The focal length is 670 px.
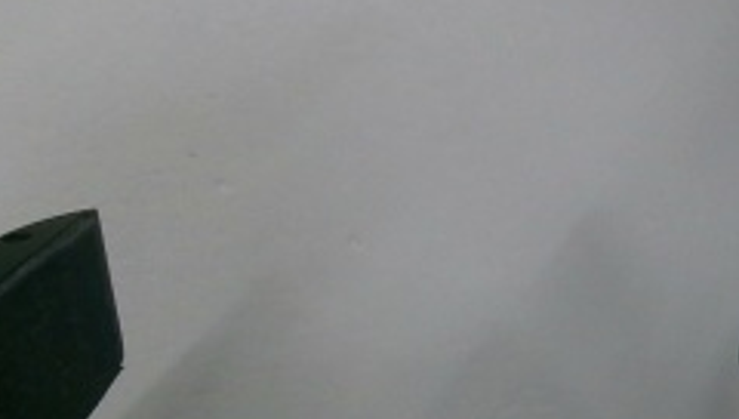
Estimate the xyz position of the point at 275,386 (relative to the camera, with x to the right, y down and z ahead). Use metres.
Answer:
(-0.016, 0.031, 0.115)

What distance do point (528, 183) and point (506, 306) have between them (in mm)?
28

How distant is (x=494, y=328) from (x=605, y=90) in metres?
0.062

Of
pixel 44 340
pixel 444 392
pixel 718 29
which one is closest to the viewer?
pixel 44 340

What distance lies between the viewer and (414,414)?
11.3cm

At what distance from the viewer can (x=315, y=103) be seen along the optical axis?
0.145 m

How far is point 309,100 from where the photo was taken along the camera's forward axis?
0.145 meters

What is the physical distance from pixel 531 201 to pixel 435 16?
5.1 cm

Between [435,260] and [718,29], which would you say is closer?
[435,260]

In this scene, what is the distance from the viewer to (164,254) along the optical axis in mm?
127

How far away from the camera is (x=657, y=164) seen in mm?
140

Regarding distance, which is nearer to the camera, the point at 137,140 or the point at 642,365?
the point at 642,365

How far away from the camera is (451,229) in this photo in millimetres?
131

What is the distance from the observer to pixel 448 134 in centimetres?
14.2

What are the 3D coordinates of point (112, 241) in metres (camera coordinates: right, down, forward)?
(-0.049, 0.006, 0.128)

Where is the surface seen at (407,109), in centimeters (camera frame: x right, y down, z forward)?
(0.8, -2.1, 14.4)

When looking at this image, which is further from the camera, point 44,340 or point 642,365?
point 642,365

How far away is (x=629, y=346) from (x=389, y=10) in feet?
0.298

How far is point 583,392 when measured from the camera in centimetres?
11.6

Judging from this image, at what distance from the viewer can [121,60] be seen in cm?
14.9

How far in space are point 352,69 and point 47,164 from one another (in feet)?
0.216

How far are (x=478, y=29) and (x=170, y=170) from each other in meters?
0.076

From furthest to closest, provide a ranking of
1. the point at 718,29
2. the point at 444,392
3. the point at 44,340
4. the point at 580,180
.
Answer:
1. the point at 718,29
2. the point at 580,180
3. the point at 444,392
4. the point at 44,340
